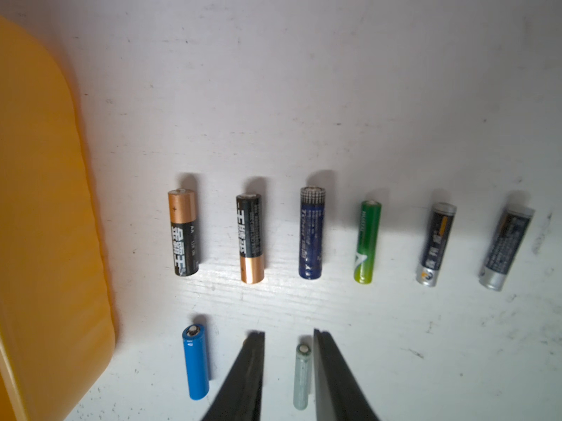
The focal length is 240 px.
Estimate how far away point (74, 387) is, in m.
0.14
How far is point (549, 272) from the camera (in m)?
0.12
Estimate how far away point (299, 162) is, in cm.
12.8
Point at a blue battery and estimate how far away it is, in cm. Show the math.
Position in the image: (196, 362)
Edge pixels: (192, 324), (200, 399)
Apparent size = √((200 - 192)² + (399 - 324)²) = 75 px
Real size ≈ 5.3 cm
Distance = focal length · real size / apparent size = 240 · 5.3 / 75 = 17.0 cm
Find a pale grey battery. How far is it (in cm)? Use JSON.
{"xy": [301, 376], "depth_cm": 15.6}
